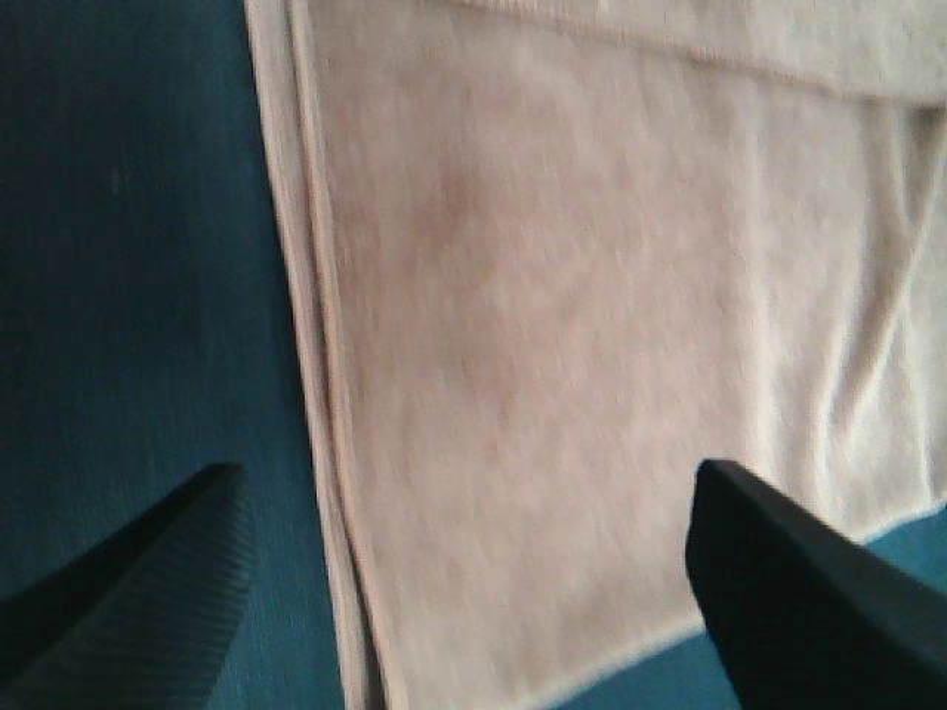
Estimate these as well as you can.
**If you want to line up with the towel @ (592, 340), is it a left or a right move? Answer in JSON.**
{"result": "right"}

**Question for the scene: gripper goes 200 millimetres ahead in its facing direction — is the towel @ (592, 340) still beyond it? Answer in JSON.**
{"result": false}

